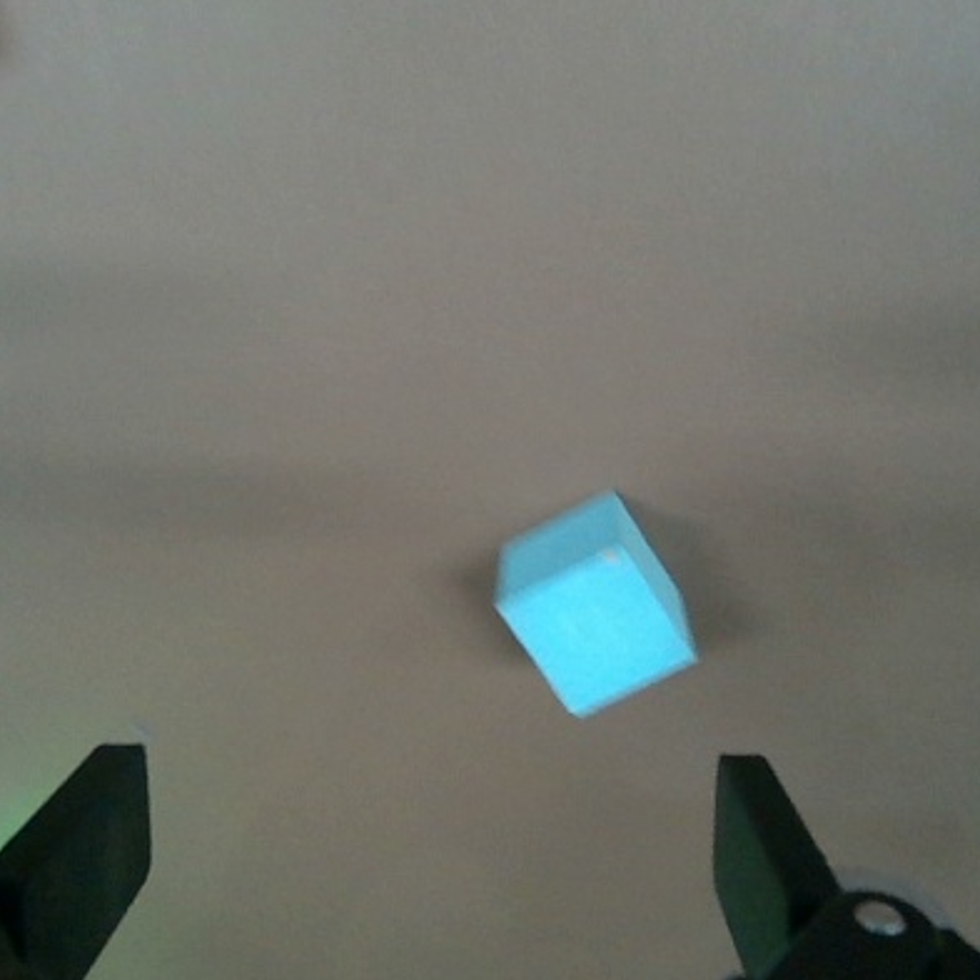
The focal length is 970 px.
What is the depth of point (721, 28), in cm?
38.0
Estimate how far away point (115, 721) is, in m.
0.502
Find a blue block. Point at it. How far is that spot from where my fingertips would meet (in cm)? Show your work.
Where the fingertips would meet: pixel (433, 802), depth ≈ 16.4 cm
Blue block: pixel (589, 599), depth ≈ 39.6 cm
Forward = object depth − fingertip depth = 39.6 − 16.4 = 23.2 cm
Right of the fingertips ≈ 4.9 cm
Down from the fingertips ≈ 0.4 cm
Straight-line distance = √(forward² + right² + down²) = √(23.2² + 4.9² + 0.4²) = 23.7 cm
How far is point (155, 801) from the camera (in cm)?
51.7
